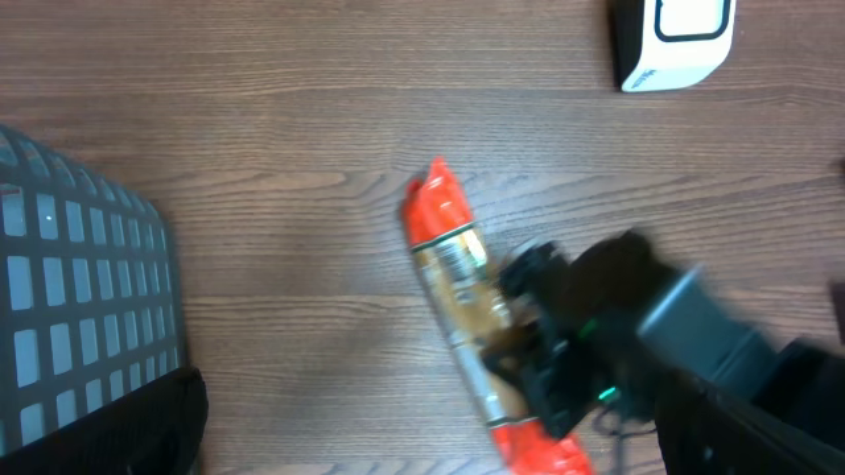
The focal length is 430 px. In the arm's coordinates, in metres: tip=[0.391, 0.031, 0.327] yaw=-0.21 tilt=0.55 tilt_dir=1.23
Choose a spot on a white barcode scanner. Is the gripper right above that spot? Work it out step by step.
White barcode scanner: at (674, 32)
Where the gripper would land: (397, 303)
Gap right in the picture ≈ 0.251 m
Gap up in the picture ≈ 0.255 m
Picture right, in the arm's axes = (cos(yaw), sin(yaw)) = (cos(-0.21), sin(-0.21)) = (0.978, -0.208)
Picture up, in the arm's axes = (-sin(yaw), cos(yaw)) = (0.208, 0.978)
Move = gap right × picture right + gap up × picture up = 0.251 × (0.978, -0.208) + 0.255 × (0.208, 0.978) = (0.299, 0.197) m
Target = tip + move = (0.391, 0.031) + (0.299, 0.197) = (0.690, 0.228) m
Distance to move = √(0.299² + 0.197²) = 0.358 m
Lined up (within 0.02 m)? 0.358 ≥ 0.02, so no
